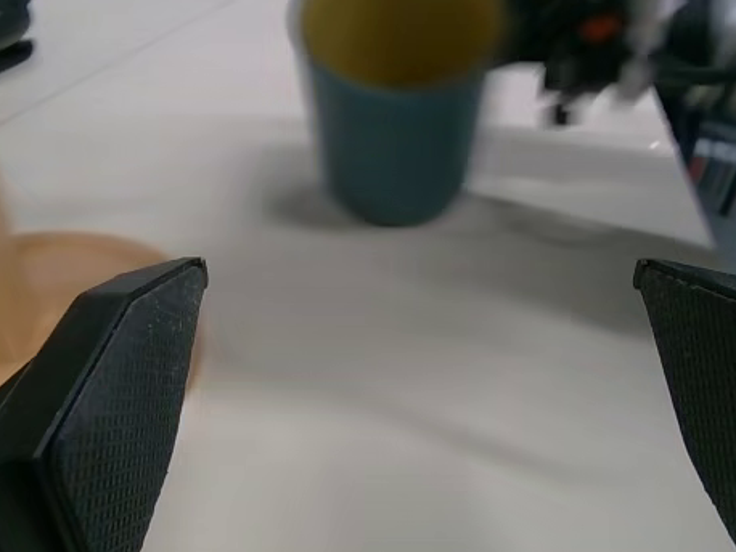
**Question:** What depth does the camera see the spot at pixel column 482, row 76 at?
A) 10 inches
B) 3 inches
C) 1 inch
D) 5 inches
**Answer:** A)

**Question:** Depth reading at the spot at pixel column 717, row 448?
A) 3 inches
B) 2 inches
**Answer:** A)

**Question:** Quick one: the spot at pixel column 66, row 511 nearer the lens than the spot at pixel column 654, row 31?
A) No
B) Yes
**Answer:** B)

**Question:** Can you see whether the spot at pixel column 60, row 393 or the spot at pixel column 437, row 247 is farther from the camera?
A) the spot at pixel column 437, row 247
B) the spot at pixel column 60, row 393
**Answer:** A)

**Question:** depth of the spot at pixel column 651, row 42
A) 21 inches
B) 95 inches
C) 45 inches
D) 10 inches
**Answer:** D)

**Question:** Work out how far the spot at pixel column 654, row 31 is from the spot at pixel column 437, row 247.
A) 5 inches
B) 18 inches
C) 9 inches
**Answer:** A)

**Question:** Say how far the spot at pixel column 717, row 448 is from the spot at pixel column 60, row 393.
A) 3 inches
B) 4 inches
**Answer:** A)

